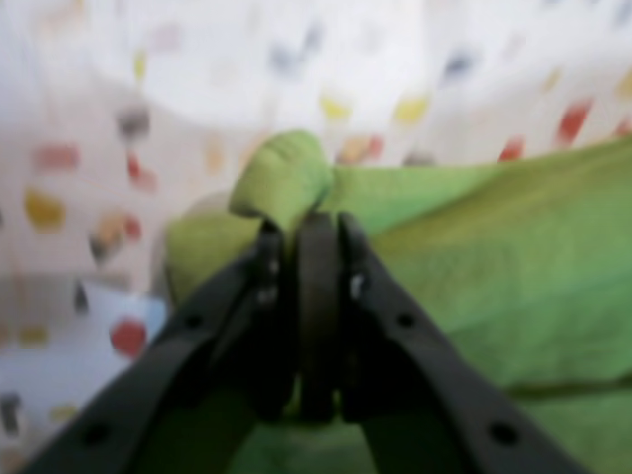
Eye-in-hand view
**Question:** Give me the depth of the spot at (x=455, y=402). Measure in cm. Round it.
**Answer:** 7

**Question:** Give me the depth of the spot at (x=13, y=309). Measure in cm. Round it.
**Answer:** 16

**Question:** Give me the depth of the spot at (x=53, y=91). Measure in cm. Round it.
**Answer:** 15

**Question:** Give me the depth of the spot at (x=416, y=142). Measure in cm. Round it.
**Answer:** 17

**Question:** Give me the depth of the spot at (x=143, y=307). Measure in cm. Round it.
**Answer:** 16

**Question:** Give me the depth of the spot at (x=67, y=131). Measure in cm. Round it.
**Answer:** 15

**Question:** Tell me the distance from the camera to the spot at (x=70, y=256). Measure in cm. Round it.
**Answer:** 16

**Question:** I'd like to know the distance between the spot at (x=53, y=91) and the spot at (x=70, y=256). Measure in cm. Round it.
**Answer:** 5

